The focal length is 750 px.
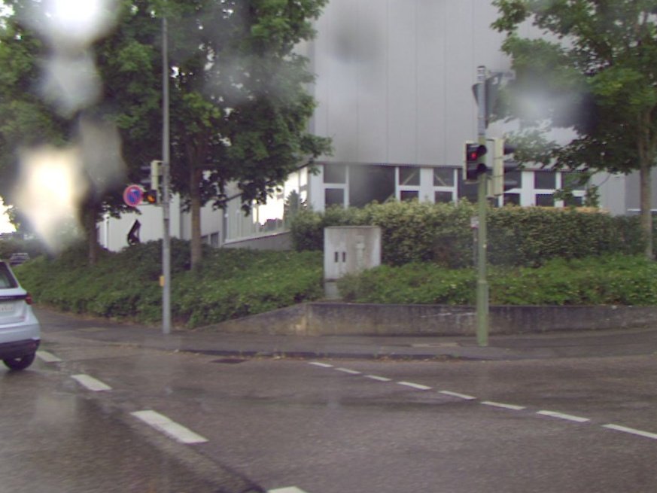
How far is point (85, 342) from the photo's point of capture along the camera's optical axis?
13589 mm

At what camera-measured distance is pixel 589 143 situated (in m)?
15.0

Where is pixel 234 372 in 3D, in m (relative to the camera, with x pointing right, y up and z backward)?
(-1.25, -1.60, -9.77)

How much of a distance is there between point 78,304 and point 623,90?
546 inches

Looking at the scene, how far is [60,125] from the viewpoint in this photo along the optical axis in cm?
1616

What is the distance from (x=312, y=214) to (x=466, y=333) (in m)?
8.94

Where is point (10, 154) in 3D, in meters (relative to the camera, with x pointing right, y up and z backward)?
(-9.64, 2.71, -21.67)

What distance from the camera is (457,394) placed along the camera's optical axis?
8211 millimetres

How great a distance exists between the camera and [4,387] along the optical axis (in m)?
8.47

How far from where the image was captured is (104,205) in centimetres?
2568

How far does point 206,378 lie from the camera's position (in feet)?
30.8

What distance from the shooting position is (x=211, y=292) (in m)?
15.3

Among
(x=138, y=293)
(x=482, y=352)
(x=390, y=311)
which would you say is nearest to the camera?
(x=482, y=352)

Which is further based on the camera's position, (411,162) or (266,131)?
(411,162)

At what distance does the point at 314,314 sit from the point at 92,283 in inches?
357

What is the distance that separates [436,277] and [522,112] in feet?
11.7

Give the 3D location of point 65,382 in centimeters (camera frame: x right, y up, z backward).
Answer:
(-323, -161, -881)

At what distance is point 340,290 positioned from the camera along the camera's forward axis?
45.1 ft

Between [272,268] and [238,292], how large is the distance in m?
1.13

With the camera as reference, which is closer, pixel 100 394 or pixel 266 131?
pixel 100 394

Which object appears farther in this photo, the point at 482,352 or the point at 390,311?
the point at 390,311

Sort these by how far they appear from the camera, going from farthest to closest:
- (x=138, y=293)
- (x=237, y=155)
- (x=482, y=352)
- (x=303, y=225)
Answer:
(x=303, y=225) → (x=138, y=293) → (x=237, y=155) → (x=482, y=352)

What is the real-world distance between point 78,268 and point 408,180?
39.5ft
